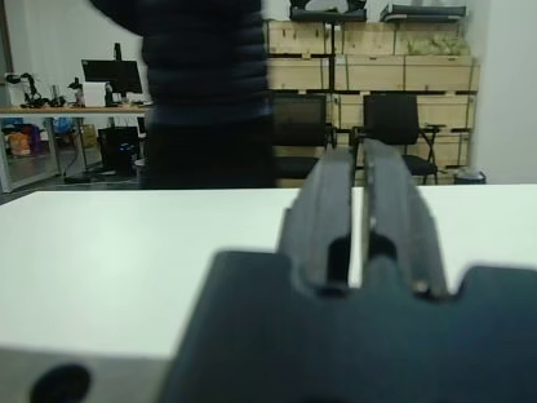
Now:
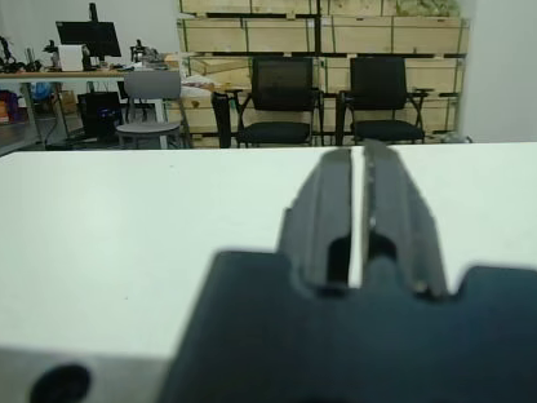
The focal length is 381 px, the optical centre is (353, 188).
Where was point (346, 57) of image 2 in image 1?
[359, 94]
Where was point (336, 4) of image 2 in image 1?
[350, 44]
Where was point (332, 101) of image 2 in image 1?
[345, 136]
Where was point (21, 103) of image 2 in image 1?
[43, 137]
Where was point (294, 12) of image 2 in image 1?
[310, 52]
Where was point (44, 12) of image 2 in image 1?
[70, 51]
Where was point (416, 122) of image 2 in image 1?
[428, 156]
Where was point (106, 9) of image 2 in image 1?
[130, 49]
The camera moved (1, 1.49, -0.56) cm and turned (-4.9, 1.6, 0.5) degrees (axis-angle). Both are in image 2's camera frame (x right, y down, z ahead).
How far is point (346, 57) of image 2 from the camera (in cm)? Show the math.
In image 1: (359, 94)
Lens distortion: small
Corrected for the turn = (359, 94) rotated by (4.9, -1.6, -0.5) degrees = (347, 59)
Shift in y = 59 - 57 = 2 px, too small to triangulate
Depth by eye ≈ 268.5 cm
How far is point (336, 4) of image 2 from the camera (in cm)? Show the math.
In image 1: (350, 44)
Lens distortion: small
Corrected for the turn = (350, 44) rotated by (4.9, -1.6, -0.5) degrees = (338, 5)
Shift in x = 338 - 336 = 2 px, too small to triangulate
Depth by eye ≈ 260.3 cm
